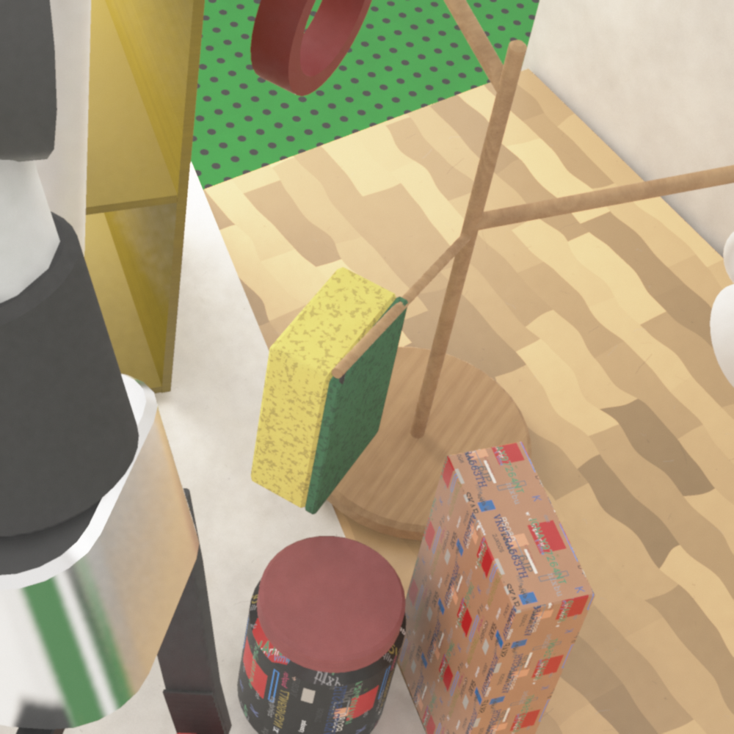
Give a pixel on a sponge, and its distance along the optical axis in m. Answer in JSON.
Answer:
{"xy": [314, 401], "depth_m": 0.840}

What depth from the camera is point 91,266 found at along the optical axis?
1.121 m

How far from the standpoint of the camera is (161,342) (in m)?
1.047

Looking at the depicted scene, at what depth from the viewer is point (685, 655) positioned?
39.48 inches

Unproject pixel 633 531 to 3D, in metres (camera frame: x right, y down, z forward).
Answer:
(0.158, 0.098, 1.054)

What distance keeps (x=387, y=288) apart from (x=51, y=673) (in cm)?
68.1

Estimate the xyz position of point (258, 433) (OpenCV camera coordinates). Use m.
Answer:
(-0.054, 0.033, 0.881)

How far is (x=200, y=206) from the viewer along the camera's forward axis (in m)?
1.177

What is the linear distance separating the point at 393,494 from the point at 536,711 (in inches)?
7.37

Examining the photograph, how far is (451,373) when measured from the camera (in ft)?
3.589

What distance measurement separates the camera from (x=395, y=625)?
34.30 inches

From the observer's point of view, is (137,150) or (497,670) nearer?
(497,670)

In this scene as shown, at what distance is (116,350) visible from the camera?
108.0 centimetres

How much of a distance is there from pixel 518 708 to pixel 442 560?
8.2 centimetres

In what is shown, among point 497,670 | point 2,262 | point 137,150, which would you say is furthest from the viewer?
point 137,150

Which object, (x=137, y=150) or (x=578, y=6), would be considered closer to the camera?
(x=137, y=150)

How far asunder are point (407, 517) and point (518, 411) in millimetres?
111

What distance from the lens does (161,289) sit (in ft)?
3.350
